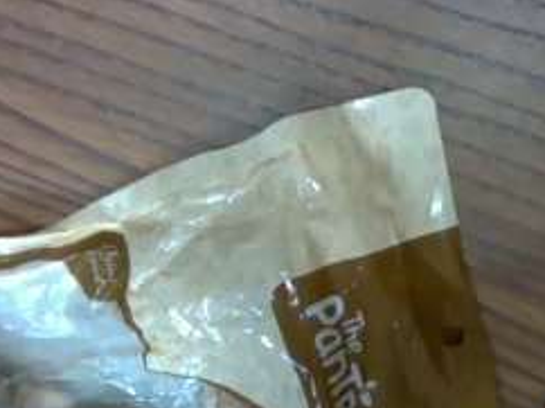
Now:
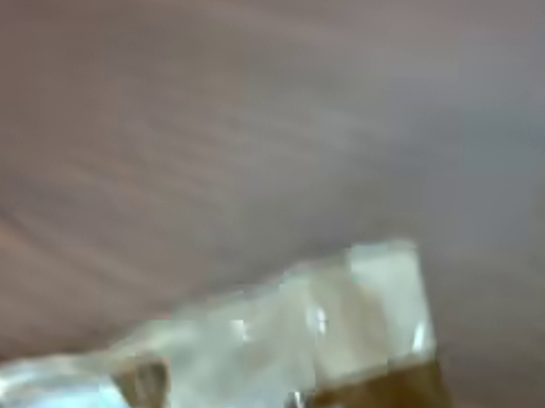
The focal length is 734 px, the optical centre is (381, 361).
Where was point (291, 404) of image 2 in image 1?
[280, 293]
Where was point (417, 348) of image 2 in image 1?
[434, 221]
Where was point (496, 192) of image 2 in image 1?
[536, 20]
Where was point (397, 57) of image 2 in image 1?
out of view
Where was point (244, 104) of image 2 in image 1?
out of view
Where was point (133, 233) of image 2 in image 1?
[78, 77]
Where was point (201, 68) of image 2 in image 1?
out of view
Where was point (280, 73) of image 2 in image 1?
out of view
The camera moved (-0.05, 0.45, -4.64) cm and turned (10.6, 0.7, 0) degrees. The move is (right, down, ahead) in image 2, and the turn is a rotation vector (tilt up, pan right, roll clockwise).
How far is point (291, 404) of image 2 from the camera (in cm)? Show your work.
Match in image 1: (280, 293)
Lens distortion: small
Without the rotation = (280, 293) rotated by (-10.6, -0.7, 0) degrees = (271, 429)
Parallax in y = 429 - 404 = 25 px
Pixels from centre = 429 - 361 = 68 px
Depth = (focal length * move down - pixels from centre * move ahead) / parallax = (734 * 0.45 - 68 * (-4.64)) / 25 = (330.3 - (-315.52)) / 25 = 645.82 / 25 = 25.8 cm
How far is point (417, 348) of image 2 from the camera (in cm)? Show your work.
Match in image 1: (434, 221)
Lens distortion: small
Without the rotation = (434, 221) rotated by (-10.6, -0.7, 0) degrees = (424, 359)
Parallax in y = 359 - 348 = 11 px
Pixels from centre = 359 - 361 = -2 px
Depth = (focal length * move down - pixels from centre * move ahead) / parallax = (734 * 0.45 - (-2) * (-4.64)) / 11 = (330.3 - 9.28) / 11 = 321.02 / 11 = 29.2 cm
